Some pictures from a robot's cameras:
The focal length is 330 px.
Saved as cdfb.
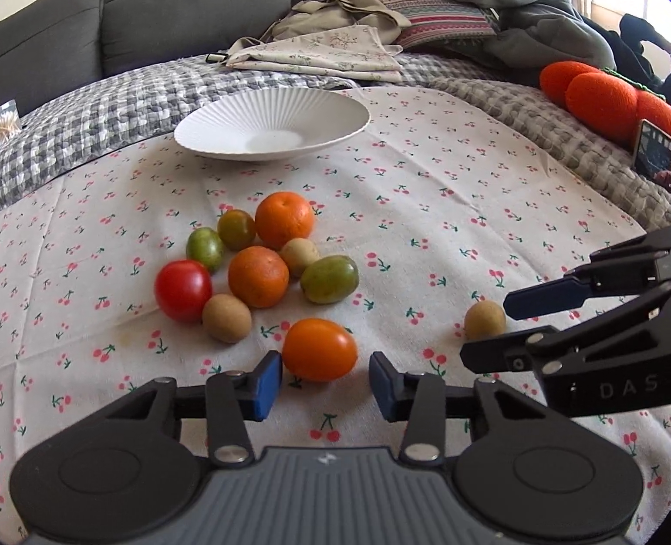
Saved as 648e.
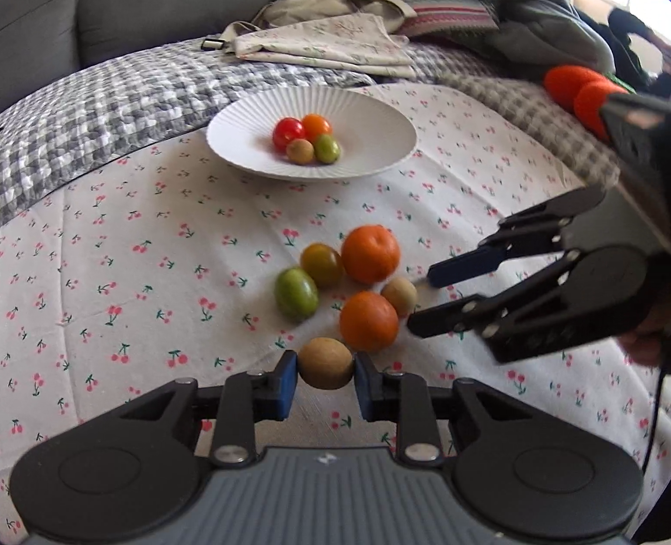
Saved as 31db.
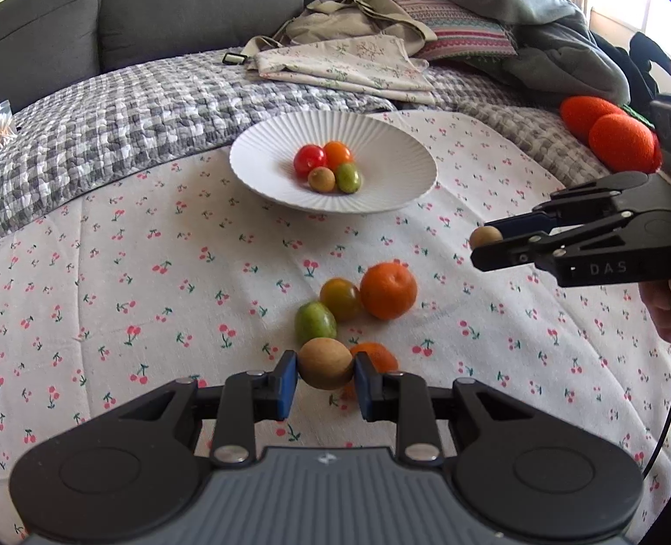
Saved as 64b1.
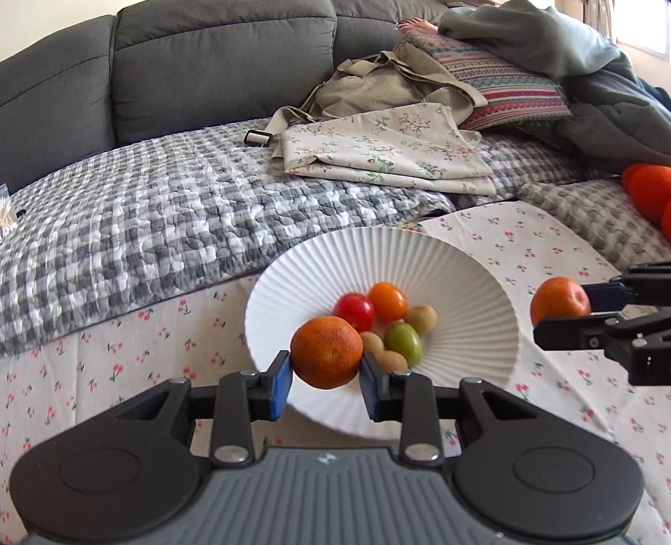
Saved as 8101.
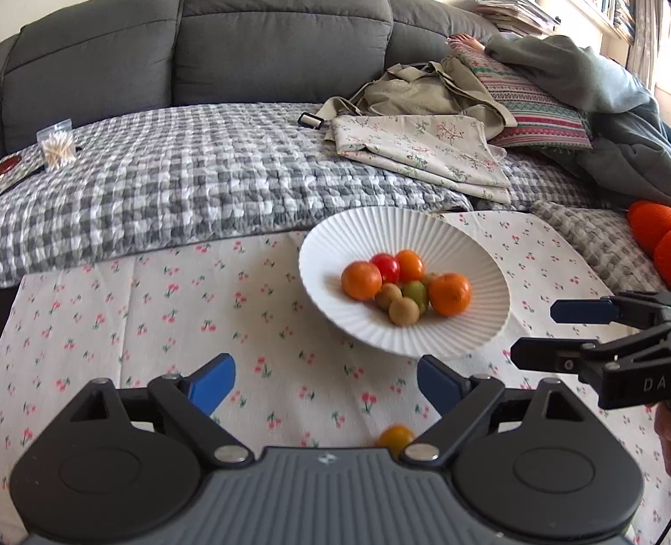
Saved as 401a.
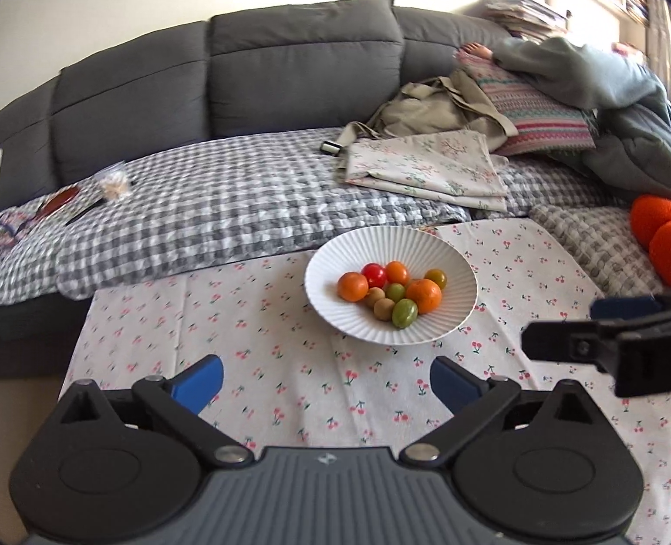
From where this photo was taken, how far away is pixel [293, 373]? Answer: 33.6 centimeters
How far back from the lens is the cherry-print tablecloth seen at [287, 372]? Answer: 33.8 centimeters
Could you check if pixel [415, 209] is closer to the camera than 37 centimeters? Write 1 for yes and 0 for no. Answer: 0
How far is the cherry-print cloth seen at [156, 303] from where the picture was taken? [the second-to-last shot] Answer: 28.8 centimeters
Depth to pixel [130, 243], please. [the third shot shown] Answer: 26.3 centimeters
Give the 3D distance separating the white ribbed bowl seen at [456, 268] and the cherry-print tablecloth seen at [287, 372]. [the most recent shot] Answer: 25.0 centimeters
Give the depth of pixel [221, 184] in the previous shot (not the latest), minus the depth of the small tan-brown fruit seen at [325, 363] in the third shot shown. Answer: 23.0 centimeters
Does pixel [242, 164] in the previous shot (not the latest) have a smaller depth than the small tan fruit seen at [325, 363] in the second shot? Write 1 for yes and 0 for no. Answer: 0
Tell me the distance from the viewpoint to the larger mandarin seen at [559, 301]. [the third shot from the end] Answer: 14.6 centimeters
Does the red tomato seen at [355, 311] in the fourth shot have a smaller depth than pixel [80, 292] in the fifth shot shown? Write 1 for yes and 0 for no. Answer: 1
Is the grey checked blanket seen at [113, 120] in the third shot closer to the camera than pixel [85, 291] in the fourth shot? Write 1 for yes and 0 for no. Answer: 0
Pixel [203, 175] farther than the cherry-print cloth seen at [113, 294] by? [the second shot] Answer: 9.0 centimeters
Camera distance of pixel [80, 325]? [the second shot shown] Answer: 18.7 centimeters
